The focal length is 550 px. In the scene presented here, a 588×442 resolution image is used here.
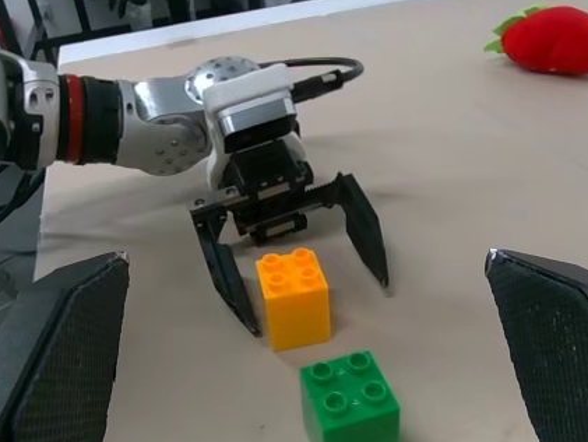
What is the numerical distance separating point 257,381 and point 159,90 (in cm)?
20.6

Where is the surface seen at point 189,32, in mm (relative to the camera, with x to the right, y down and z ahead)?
(-155, -279, 806)

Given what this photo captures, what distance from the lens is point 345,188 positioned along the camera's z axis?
341 mm

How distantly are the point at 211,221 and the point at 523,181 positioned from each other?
220 mm

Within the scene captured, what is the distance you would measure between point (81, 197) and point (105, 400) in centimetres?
36.6

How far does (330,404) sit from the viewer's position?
20.9 centimetres

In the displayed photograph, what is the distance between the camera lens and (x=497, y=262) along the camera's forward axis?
0.10 meters

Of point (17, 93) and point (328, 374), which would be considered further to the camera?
point (17, 93)

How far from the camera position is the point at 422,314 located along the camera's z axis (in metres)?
0.29

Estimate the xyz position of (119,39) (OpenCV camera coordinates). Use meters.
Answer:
(-0.262, -0.272, 0.808)

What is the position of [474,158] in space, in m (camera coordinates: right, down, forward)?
(0.136, -0.047, 0.426)

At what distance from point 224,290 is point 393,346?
9.3cm

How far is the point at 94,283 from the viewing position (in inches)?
3.18

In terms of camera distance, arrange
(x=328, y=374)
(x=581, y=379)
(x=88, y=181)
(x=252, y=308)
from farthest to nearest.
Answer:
(x=88, y=181) → (x=252, y=308) → (x=328, y=374) → (x=581, y=379)

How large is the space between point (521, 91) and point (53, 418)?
1.762 feet

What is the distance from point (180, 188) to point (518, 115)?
0.29m

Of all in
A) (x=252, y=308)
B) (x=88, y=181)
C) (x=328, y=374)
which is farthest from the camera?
(x=88, y=181)

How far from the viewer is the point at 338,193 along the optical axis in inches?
13.69

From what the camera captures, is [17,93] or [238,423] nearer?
[238,423]

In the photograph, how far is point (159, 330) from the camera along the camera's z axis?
0.29m

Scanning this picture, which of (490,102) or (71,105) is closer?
(71,105)

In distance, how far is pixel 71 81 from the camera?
0.34 meters

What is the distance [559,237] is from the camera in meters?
0.34
